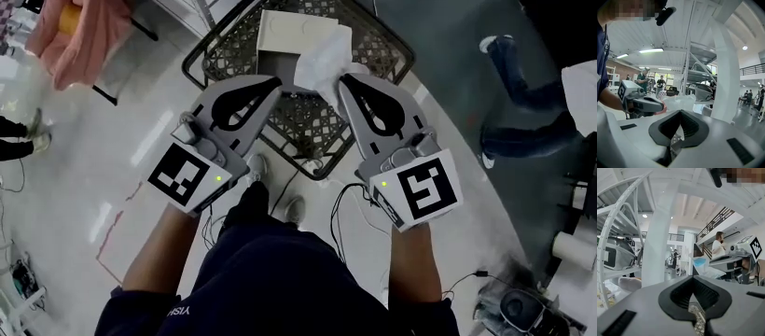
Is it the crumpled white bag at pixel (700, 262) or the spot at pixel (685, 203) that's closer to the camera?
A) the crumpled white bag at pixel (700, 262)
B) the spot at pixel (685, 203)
A
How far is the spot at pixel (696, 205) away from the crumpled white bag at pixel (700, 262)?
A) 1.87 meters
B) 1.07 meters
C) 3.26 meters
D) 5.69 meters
D
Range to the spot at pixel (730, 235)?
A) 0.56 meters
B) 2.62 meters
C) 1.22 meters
B
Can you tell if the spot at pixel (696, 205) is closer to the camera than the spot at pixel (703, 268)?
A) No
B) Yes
A
